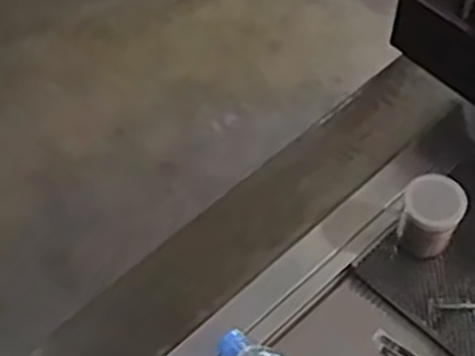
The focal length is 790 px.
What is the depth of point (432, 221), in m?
0.869
